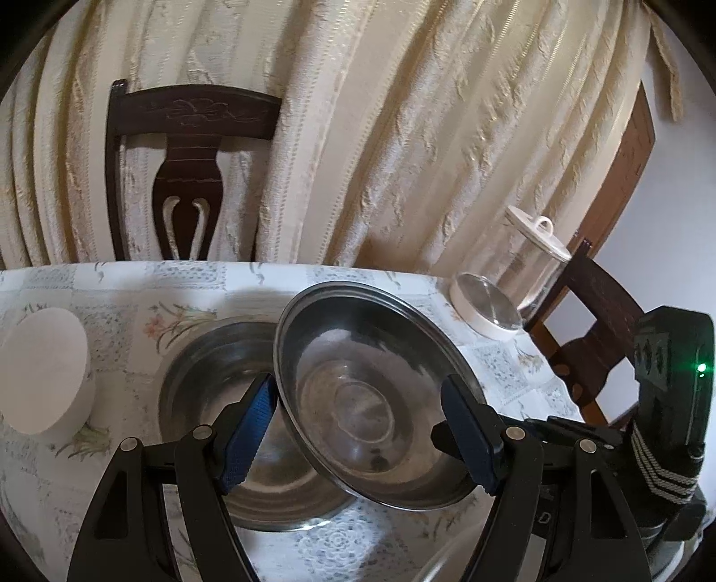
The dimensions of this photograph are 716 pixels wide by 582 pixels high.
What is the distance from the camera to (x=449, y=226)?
2.124 feet

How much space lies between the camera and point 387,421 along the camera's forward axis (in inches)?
6.85

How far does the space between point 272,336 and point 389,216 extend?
0.596m

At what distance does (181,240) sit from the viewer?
502 millimetres

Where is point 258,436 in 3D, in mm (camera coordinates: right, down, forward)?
(-39, 51, 93)

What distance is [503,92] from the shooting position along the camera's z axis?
0.426m

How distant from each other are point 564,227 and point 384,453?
3.494 feet

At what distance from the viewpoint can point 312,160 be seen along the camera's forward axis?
1.355ft

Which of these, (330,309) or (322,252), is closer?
(330,309)

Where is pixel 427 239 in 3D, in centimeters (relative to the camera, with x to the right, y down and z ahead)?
(18.0, -16.7, 69.9)

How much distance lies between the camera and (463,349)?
0.364m

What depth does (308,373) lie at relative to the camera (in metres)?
0.167

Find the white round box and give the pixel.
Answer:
[43, 372]

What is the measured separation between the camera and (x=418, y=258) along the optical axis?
2.402 ft

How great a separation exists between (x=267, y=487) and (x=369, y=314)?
0.138m

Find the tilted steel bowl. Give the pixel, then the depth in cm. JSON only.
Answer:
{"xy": [358, 394], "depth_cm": 18.0}

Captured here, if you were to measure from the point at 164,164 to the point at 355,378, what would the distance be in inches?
20.75

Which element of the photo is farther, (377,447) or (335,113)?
(335,113)

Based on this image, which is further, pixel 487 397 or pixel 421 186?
pixel 421 186
